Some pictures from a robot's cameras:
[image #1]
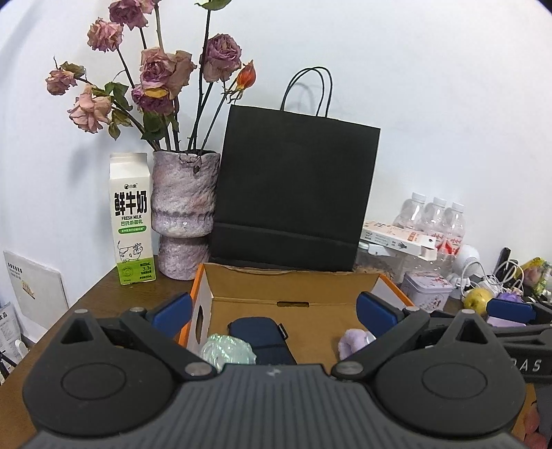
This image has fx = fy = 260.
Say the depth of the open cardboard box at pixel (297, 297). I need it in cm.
44.4 centimeters.
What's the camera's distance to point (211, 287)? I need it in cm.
41.8 centimeters.
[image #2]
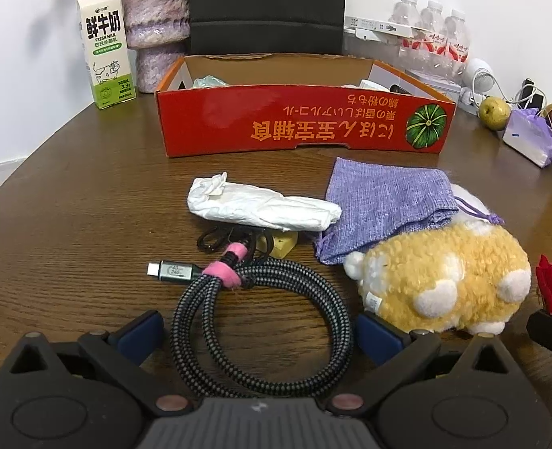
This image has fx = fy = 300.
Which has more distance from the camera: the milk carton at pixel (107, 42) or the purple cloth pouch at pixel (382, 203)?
The milk carton.
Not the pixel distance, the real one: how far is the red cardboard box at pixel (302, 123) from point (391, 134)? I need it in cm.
10.4 centimeters.
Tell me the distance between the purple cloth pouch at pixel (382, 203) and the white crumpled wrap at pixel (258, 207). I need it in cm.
8.3 centimeters.
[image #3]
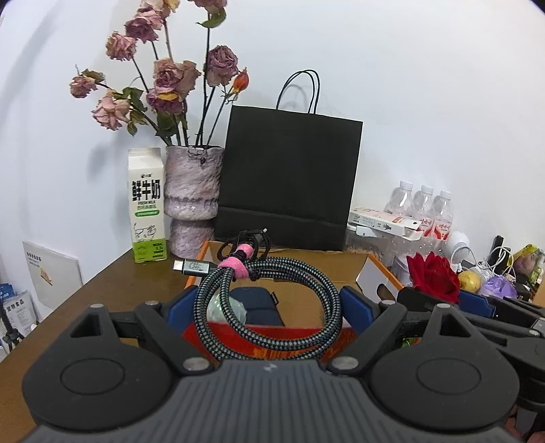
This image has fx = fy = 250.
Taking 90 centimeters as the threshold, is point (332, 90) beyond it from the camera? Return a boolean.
False
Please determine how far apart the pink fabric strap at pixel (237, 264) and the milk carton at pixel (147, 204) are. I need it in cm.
37.7 centimeters.
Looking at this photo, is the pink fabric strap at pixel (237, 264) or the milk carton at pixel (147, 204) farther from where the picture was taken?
The milk carton.
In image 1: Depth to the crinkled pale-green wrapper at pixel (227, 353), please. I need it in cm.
23.9 centimeters.
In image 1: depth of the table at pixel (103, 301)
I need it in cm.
35.6 centimeters.
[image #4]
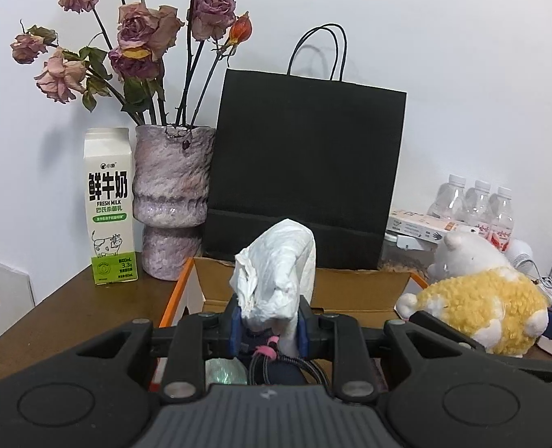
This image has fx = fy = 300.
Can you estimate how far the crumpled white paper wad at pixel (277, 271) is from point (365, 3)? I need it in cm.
53.1 centimeters.
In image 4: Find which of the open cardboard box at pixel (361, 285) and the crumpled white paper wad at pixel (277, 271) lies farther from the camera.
The open cardboard box.
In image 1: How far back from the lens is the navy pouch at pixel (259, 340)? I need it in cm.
30.7 centimeters.
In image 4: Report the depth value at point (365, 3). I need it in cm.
41.8 centimeters.
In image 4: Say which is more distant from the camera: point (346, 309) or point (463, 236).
Point (346, 309).
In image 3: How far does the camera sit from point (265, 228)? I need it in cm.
49.6 centimeters.
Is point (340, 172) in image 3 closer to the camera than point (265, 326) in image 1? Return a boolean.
False
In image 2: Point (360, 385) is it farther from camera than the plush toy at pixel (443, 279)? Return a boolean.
False
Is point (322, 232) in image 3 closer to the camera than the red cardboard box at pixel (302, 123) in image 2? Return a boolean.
False
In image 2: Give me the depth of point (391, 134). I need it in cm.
30.4 centimeters.
